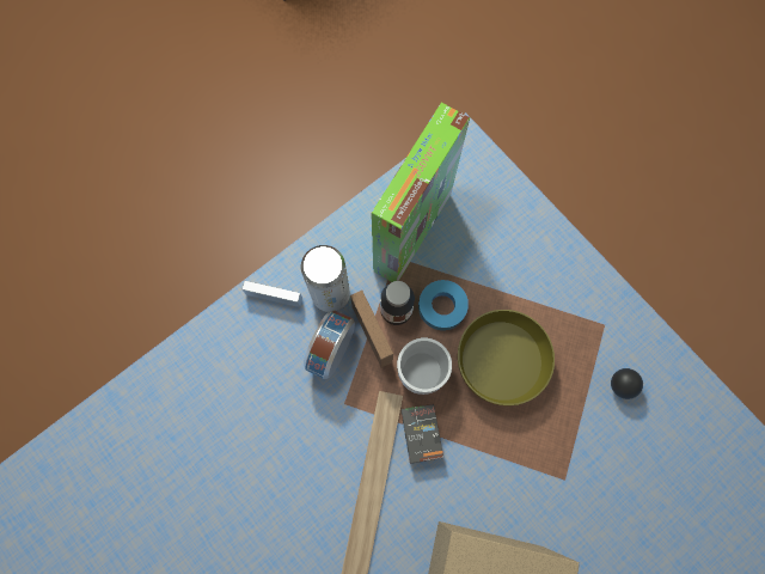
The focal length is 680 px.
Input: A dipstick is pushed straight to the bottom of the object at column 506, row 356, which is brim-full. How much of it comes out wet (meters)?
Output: Roughly 0.03 m.
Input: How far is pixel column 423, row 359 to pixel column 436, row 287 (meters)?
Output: Roughly 0.10 m.
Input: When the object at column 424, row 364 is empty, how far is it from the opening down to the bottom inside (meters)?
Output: Roughly 0.06 m.
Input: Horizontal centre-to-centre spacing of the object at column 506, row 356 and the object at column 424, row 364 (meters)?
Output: Roughly 0.11 m.
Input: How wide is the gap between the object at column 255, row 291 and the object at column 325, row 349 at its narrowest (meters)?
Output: Roughly 0.05 m.
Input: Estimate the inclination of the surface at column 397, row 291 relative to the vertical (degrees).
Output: Roughly 90°.
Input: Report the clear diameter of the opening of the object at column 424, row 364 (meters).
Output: Roughly 0.06 m.
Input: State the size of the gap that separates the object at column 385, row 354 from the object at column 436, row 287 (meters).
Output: Roughly 0.06 m.
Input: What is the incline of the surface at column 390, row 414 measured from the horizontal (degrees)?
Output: Roughly 0°.
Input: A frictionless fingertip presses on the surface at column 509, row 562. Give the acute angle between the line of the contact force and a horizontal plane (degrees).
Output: Roughly 90°.
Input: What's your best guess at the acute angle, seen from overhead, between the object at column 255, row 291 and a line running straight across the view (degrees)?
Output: Roughly 13°.
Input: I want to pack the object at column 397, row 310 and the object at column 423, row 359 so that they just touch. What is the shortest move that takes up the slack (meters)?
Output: Roughly 0.04 m.
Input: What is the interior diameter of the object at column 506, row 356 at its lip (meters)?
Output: Roughly 0.12 m.
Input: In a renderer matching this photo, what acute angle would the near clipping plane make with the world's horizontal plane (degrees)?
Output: Roughly 16°.
